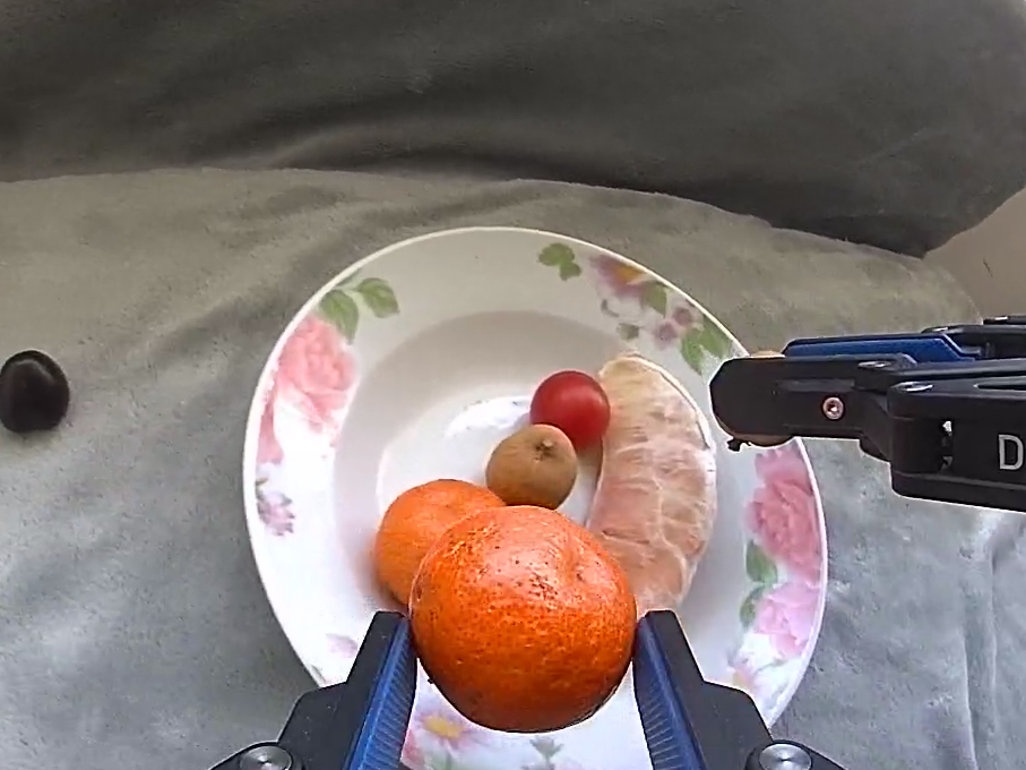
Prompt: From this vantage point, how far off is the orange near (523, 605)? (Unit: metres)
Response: ~0.105 m

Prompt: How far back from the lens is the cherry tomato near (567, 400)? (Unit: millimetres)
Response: ~212 mm

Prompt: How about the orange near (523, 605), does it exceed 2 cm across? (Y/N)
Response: Y

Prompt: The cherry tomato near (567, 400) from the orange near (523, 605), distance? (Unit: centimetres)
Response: ~11.5 cm

